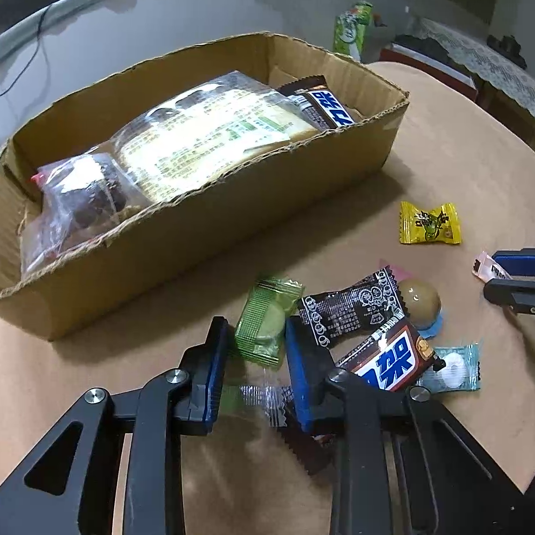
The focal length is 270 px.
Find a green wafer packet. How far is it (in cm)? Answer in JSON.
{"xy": [267, 320], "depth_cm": 12.3}
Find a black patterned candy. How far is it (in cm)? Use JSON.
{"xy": [349, 307], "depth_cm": 12.0}
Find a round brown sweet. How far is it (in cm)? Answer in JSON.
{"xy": [418, 298], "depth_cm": 11.5}
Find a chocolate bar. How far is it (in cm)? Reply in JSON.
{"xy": [387, 358], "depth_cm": 9.3}
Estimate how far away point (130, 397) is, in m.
0.07
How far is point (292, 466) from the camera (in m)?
0.09
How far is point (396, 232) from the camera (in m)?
0.15
